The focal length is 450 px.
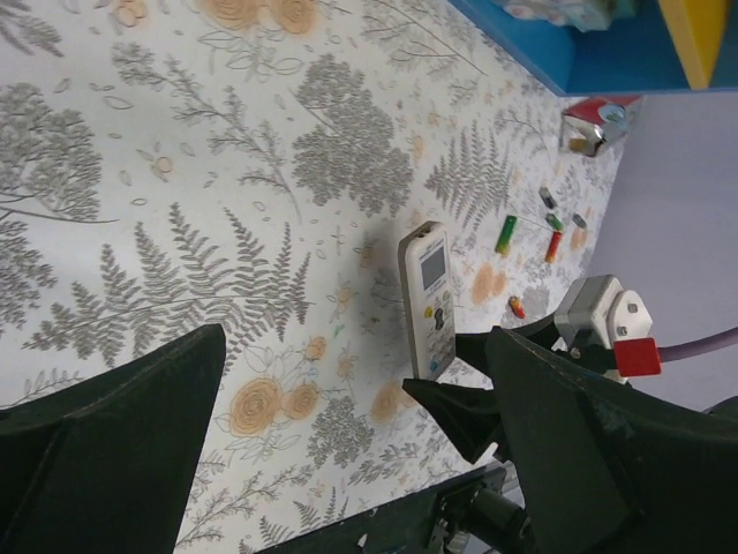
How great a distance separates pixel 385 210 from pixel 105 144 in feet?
0.644

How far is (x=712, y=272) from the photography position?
2.287 ft

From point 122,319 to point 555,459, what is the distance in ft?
0.651

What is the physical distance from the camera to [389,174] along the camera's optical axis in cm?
33.5

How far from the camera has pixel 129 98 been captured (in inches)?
7.76

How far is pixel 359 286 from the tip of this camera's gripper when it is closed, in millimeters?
191

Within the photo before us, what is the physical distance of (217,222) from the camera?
24.2 cm

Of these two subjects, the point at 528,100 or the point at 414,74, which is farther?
the point at 528,100

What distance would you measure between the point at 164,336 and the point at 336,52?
19.3cm

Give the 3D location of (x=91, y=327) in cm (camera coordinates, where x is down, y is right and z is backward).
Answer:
(2.1, -12.4, -20.7)

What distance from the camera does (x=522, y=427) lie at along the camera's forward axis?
0.388 feet

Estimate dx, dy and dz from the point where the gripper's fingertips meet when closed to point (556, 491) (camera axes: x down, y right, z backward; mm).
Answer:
(28, 44, 51)

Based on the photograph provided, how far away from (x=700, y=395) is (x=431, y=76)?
66.7 cm

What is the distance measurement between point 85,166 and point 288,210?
0.112 m

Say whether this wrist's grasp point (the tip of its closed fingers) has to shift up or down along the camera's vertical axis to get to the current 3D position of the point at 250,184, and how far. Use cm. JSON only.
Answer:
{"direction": "up", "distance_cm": 7.2}

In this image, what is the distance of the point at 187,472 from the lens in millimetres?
121

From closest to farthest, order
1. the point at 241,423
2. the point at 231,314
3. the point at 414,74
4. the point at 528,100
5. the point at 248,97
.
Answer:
1. the point at 248,97
2. the point at 231,314
3. the point at 241,423
4. the point at 414,74
5. the point at 528,100

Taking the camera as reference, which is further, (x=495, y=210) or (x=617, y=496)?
(x=495, y=210)

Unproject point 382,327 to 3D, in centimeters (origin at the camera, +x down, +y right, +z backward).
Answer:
(3.8, 1.8, -37.3)

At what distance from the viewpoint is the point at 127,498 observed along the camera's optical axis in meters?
0.090

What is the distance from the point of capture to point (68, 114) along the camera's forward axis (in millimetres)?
182

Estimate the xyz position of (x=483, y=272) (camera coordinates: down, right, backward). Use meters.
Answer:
(-0.009, 0.132, -0.483)

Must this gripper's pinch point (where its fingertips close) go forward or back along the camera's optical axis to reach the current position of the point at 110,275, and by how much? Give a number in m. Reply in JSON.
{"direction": "forward", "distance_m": 0.059}

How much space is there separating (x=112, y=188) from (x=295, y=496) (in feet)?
0.842

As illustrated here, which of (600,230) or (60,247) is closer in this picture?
(60,247)

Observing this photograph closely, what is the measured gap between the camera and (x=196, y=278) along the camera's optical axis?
0.791 feet

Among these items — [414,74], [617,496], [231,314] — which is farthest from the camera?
[414,74]
